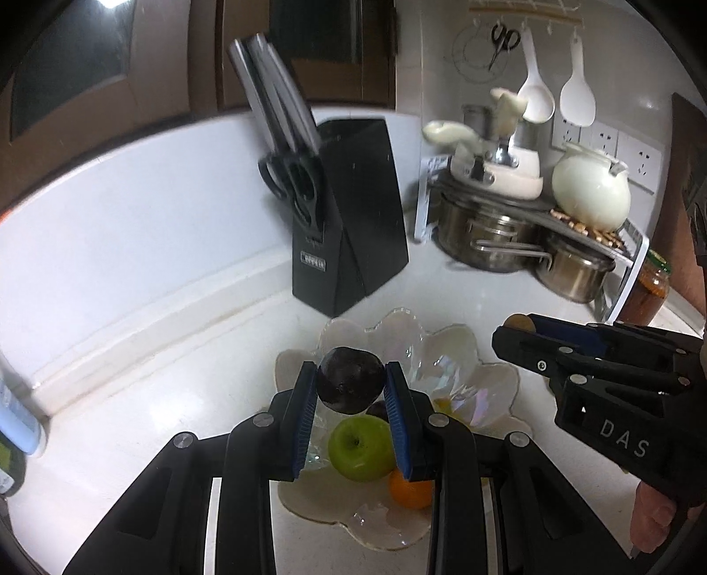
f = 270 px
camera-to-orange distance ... 13.8 centimeters
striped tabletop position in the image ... no striped tabletop in view
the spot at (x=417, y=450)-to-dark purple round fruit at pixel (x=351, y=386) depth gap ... 3.9 centimeters
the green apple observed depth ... 16.0 centimeters
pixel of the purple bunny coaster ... no purple bunny coaster visible
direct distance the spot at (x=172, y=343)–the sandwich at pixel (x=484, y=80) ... sandwich not found
